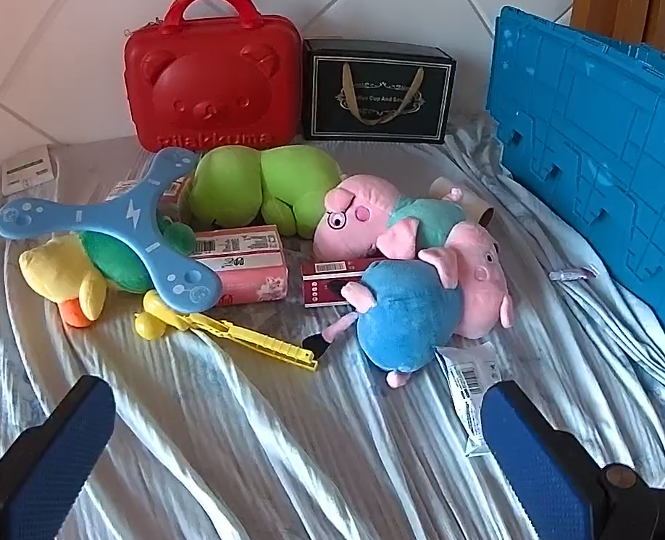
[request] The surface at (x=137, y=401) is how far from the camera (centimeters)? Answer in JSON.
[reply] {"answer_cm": 36.9}
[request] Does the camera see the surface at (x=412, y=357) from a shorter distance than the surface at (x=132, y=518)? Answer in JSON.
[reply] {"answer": false}
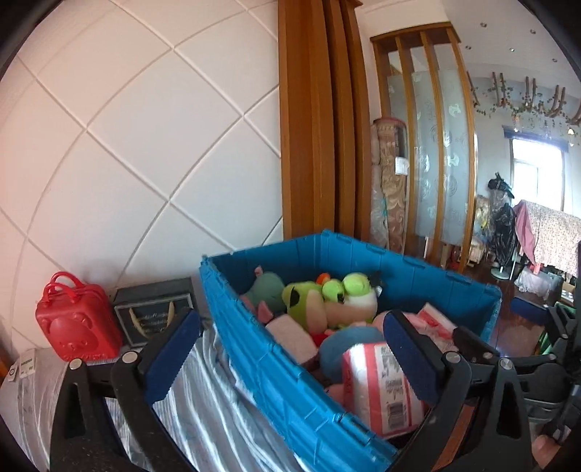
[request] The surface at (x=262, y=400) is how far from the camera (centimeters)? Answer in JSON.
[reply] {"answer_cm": 28.9}
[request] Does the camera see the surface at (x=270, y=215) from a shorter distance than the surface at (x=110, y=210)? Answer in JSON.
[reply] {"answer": false}
